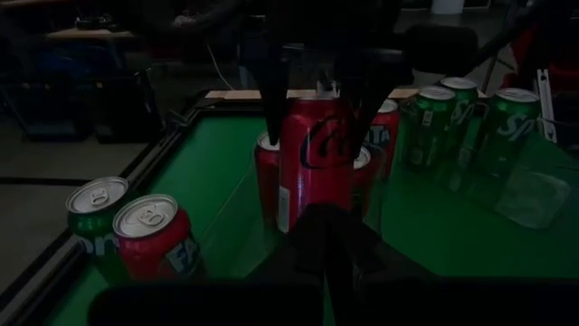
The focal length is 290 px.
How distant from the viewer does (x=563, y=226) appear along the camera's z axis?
38.6 cm

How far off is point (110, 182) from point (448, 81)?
51.2cm

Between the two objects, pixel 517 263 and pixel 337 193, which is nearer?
pixel 337 193

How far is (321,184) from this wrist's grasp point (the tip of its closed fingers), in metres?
0.128

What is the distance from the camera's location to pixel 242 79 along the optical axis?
282.4cm

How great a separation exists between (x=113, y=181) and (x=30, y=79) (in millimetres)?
2894

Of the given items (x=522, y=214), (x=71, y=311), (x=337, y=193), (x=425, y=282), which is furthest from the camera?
(x=522, y=214)

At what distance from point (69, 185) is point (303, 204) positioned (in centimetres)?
234.9

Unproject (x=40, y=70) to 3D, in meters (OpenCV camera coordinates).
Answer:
(-2.187, -0.831, 2.522)

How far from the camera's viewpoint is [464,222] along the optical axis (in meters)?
0.402

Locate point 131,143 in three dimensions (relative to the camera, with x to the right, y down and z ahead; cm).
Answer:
(-136.0, -18.9, 247.7)

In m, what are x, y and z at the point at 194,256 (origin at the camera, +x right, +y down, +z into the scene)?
(-0.093, 0.088, 0.281)

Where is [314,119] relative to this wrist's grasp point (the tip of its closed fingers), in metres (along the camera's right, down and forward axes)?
(0.007, -0.055, 0.116)

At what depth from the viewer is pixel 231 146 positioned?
23.71 inches

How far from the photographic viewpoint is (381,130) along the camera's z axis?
41.6 cm

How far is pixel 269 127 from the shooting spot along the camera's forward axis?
0.250 meters

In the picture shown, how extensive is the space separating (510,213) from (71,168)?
2.644 meters

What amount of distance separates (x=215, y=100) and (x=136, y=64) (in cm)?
317.7

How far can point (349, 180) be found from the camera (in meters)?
0.251

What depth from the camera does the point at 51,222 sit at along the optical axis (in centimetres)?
170.6

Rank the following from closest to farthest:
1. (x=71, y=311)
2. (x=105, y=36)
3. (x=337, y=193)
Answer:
(x=337, y=193) → (x=71, y=311) → (x=105, y=36)

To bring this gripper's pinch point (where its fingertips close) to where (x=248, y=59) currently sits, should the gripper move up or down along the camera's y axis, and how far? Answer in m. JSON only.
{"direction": "up", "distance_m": 0.097}

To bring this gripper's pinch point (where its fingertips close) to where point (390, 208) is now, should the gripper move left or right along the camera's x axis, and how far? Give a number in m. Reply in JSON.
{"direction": "right", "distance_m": 0.136}

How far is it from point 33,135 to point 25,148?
147 millimetres

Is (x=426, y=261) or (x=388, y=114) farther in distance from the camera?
(x=388, y=114)

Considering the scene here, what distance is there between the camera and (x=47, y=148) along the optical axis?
245.9cm

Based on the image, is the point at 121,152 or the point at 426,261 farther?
the point at 121,152
